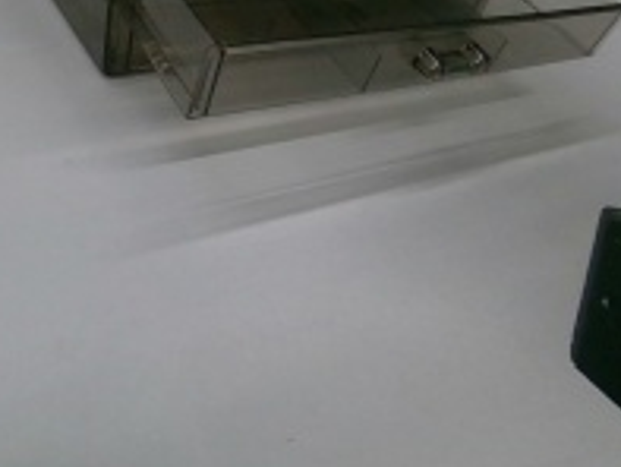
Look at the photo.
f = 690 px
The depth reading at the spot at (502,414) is 22.9 cm.
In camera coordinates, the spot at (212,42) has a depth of 22.2 cm.
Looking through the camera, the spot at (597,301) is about 10.2 cm away.
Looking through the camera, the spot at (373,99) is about 34.3 cm away.
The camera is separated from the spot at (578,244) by 30.5 cm.
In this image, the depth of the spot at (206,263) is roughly 23.4 cm.
